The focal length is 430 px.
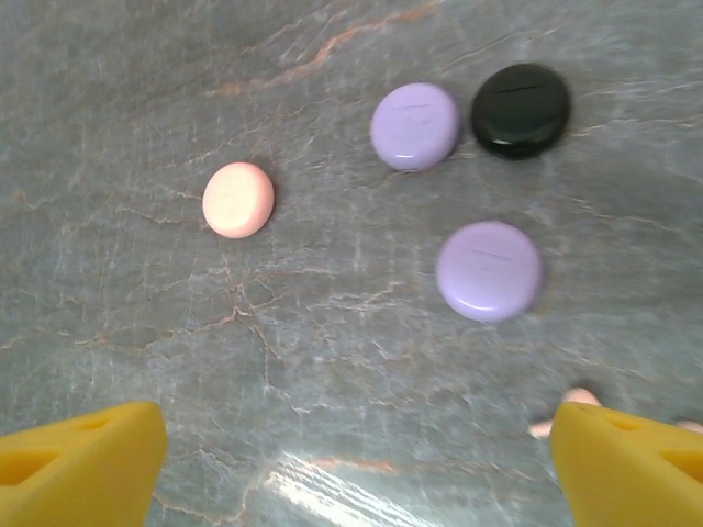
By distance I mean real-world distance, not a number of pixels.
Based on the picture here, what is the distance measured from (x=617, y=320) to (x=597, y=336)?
1.2cm

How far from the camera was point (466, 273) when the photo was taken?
20.6 centimetres

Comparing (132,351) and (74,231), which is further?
(74,231)

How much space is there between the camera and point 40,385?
1.097 feet

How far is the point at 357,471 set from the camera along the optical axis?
230mm

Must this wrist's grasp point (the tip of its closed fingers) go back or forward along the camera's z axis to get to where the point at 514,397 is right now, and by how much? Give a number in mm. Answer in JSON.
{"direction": "forward", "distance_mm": 114}

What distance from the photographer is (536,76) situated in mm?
211

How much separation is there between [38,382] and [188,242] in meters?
0.175

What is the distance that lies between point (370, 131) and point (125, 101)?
22.8cm

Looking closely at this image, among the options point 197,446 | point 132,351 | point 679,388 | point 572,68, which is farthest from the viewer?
point 132,351

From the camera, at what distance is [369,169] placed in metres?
0.258

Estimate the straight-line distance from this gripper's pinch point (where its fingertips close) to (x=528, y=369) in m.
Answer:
0.142

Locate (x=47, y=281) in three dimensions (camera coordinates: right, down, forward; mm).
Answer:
(-256, 18, 353)

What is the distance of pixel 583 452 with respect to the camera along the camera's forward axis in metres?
0.081

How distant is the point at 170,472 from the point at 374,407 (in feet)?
0.483

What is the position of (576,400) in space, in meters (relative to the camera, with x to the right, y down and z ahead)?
(0.099, 0.063, 0.192)

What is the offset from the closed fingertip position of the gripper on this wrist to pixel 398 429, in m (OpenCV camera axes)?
(0.022, 0.054, 0.132)

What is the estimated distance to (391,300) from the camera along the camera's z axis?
23.9 cm

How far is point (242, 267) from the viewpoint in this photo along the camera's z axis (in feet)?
0.922

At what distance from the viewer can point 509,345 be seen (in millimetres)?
213

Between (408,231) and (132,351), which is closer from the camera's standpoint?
(408,231)

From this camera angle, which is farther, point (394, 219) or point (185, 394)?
point (185, 394)

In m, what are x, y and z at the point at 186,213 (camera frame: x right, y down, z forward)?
(-0.122, -0.033, 0.307)

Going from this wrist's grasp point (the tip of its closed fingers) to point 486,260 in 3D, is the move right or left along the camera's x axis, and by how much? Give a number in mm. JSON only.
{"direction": "right", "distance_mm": 61}

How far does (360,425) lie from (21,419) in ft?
0.945

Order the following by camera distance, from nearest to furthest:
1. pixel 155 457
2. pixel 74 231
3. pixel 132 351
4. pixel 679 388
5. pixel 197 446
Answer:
pixel 155 457, pixel 679 388, pixel 197 446, pixel 132 351, pixel 74 231

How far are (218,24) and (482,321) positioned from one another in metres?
0.297
